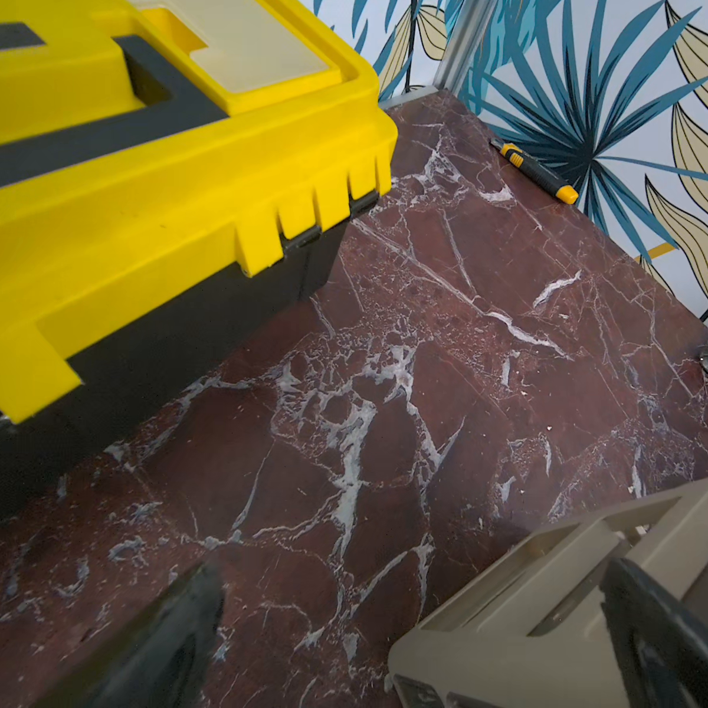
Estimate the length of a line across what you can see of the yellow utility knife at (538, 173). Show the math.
Actual size: about 15.9 cm
Endpoints: (491, 140), (576, 200)
Size in the image = sqrt((576 - 491)^2 + (200 - 140)^2) = 104 px
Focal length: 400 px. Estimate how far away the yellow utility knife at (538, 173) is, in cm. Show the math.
Distance = focal length * actual size / size in the image = 400 * 15.9 / 104 = 61.2 cm
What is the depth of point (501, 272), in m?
0.48
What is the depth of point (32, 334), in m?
0.13
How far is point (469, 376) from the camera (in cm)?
38.9
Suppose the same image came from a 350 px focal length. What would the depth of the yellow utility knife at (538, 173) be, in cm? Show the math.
Distance = focal length * actual size / size in the image = 350 * 15.9 / 104 = 53.5 cm
